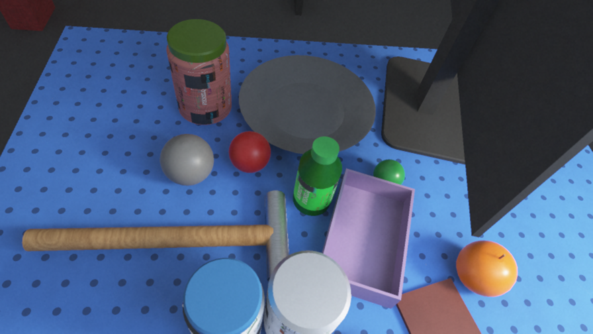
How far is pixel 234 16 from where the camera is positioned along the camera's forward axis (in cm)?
226.3

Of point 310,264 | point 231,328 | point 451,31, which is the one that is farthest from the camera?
point 451,31

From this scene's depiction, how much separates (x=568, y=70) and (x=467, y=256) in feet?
0.752

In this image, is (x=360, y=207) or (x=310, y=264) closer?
(x=310, y=264)

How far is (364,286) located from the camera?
414 millimetres

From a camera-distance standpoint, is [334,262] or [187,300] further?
[334,262]

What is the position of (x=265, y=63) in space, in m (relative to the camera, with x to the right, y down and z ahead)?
(-0.052, -0.170, 0.624)

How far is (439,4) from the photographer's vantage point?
2592mm

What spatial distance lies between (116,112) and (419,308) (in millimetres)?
492

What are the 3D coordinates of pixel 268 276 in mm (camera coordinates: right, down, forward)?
(-32, 123, 426)

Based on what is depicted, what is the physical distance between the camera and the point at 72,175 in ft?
1.619

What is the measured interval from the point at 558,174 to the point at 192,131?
56.5 centimetres

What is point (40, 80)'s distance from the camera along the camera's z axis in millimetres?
582

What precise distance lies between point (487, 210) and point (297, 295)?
205 mm

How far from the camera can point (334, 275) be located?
1.117 feet

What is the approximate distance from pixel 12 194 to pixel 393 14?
8.003 feet

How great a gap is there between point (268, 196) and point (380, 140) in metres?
0.211

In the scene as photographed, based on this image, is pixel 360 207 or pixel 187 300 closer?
pixel 187 300

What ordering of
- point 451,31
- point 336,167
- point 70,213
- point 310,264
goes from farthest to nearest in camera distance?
point 451,31
point 70,213
point 336,167
point 310,264

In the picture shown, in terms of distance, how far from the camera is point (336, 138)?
1.858ft

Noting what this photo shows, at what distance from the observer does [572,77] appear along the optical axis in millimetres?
290

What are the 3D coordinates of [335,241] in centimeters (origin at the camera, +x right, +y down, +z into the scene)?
(5.0, 9.4, 47.7)

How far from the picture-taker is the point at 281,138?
55.3 centimetres
